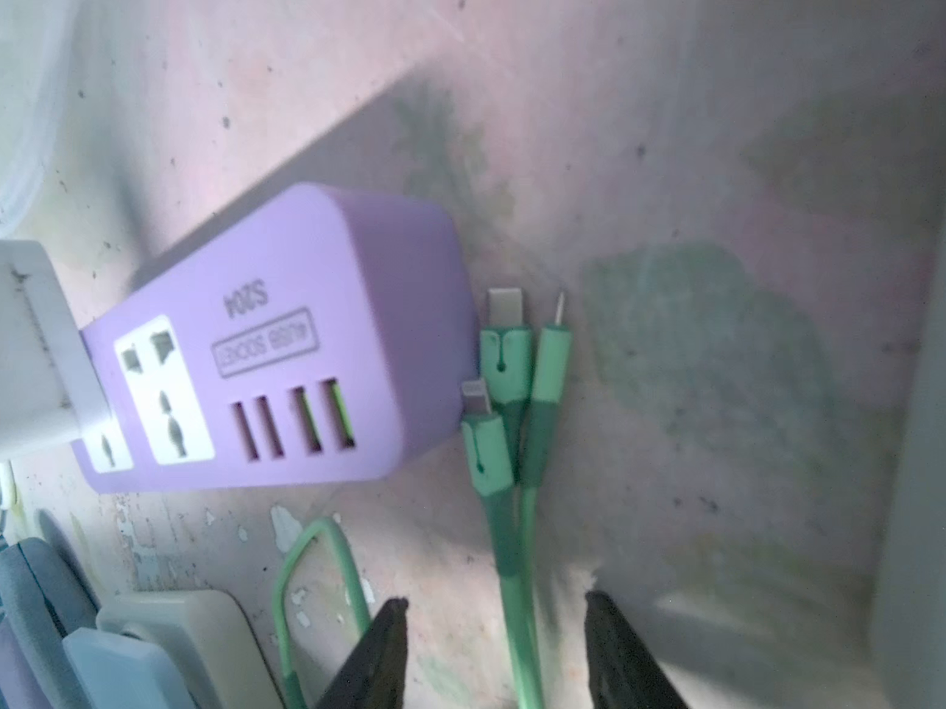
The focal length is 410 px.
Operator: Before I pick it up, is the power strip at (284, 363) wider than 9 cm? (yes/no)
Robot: No
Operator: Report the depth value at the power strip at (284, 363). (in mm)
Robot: 76 mm
